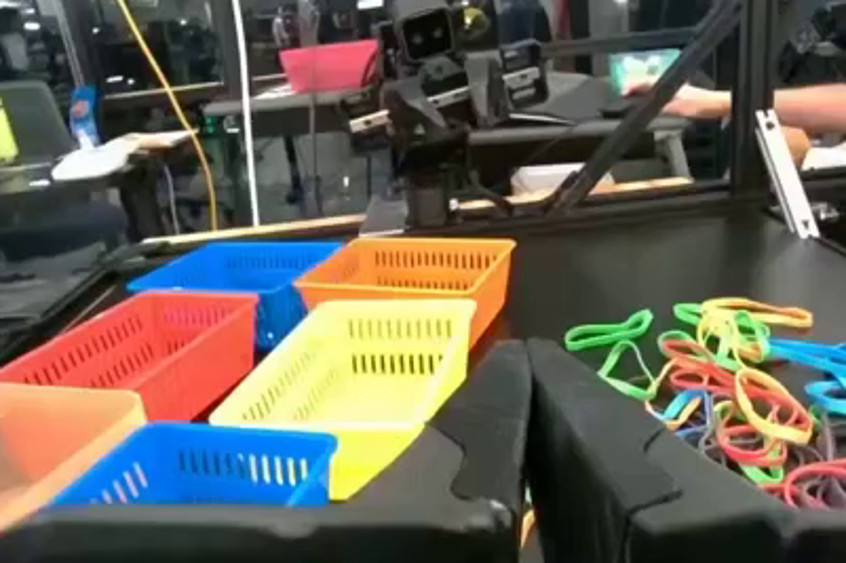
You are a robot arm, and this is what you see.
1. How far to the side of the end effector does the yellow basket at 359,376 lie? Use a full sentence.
Relative to the jaws, the side-to-side position of the yellow basket at 359,376 is 0.086 m to the left.
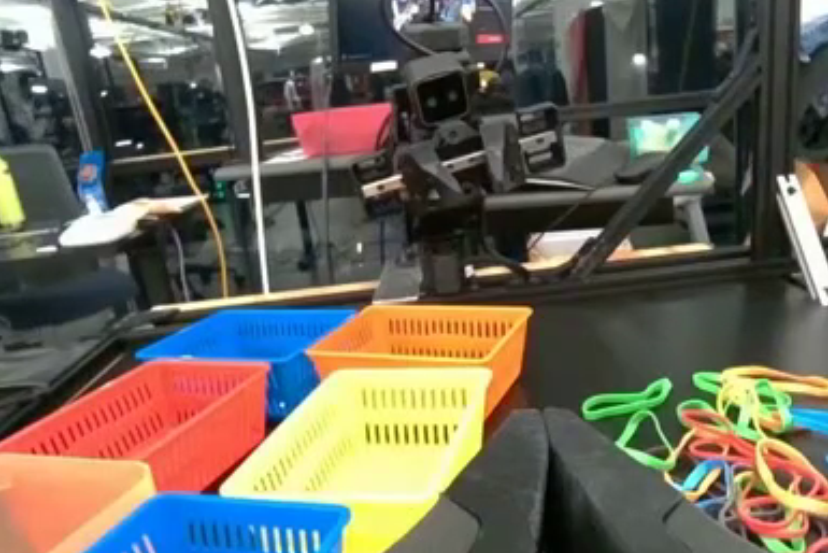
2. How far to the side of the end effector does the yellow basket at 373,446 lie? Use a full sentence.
Relative to the jaws, the side-to-side position of the yellow basket at 373,446 is 0.086 m to the left.
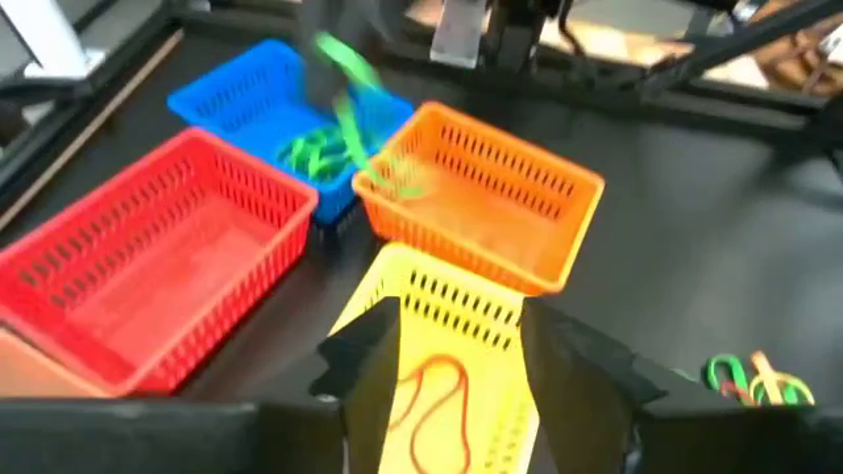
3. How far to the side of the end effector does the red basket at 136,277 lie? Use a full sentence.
Relative to the jaws, the side-to-side position of the red basket at 136,277 is 0.206 m to the left.
